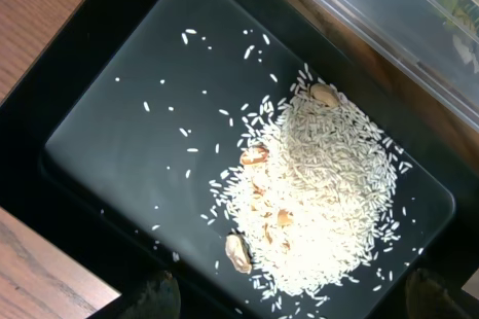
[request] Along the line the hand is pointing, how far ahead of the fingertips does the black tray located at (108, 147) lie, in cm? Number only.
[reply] 13.2
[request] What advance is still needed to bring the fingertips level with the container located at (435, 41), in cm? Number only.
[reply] 14.9
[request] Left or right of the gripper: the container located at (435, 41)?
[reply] right
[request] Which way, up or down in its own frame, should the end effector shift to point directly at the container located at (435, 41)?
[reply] up
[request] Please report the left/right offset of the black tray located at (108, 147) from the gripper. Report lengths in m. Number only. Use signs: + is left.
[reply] 0.120
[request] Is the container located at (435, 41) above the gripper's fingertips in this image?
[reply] yes
